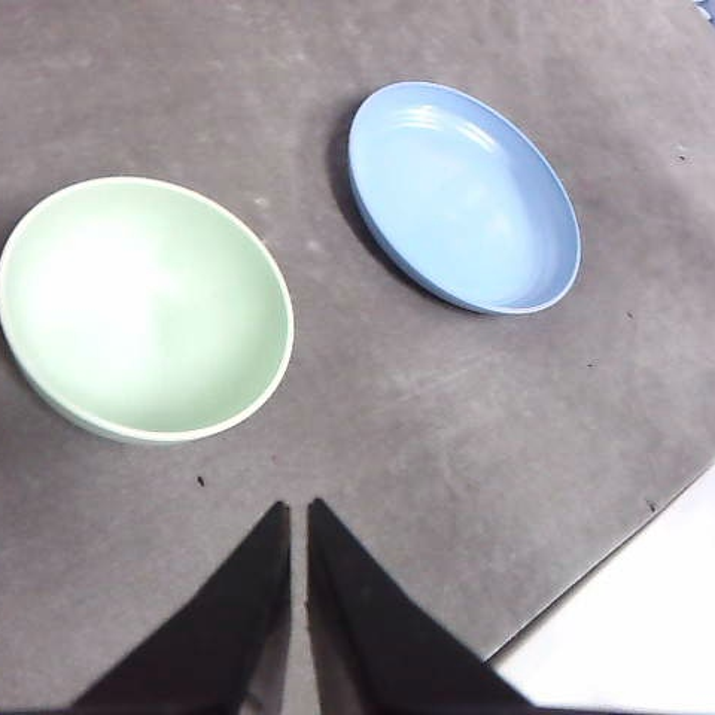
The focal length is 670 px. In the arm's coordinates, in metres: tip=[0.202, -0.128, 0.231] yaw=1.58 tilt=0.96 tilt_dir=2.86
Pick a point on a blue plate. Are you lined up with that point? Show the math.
Blue plate: at (459, 197)
Going straight down, the gripper lands at: (120, 667)
Offset right in the image ≈ 0.212 m
Offset up in the image ≈ 0.338 m
Image right, in the arm's axes = (cos(yaw), sin(yaw)) = (cos(1.58), sin(1.58)) = (-0.009, 1.000)
Image up, in the arm's axes = (-sin(yaw), cos(yaw)) = (-1.000, -0.009)
Move = offset right × image right + offset up × image up = 0.212 × (-0.009, 1.000) + 0.338 × (-1.000, -0.009) = (-0.340, 0.209) m
New position = tip + move = (0.202, -0.128) + (-0.340, 0.209) = (-0.138, 0.081) m
Distance to move = √((-0.340)² + 0.209²) = 0.399 m
Lined up (within 0.02 m)? 0.399 ≥ 0.02, so no
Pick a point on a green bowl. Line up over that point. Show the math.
Green bowl: at (145, 309)
Going straight down, the gripper lands at: (120, 667)
Offset right in the image ≈ -0.012 m (measured in the arm's xy plane; from this camera angle, the point appears right of the landing spot)
Offset up in the image ≈ 0.174 m
Image right, in the arm's axes = (cos(yaw), sin(yaw)) = (cos(1.58), sin(1.58)) = (-0.009, 1.000)
Image up, in the arm's axes = (-sin(yaw), cos(yaw)) = (-1.000, -0.009)
Move = offset right × image right + offset up × image up = -0.012 × (-0.009, 1.000) + 0.174 × (-1.000, -0.009) = (-0.174, -0.014) m
New position = tip + move = (0.202, -0.128) + (-0.174, -0.014) = (0.028, -0.142) m
Distance to move = √((-0.174)² + (-0.014)²) = 0.175 m
Lined up before the move (within 0.02 m)? 0.175 ≥ 0.02, so no
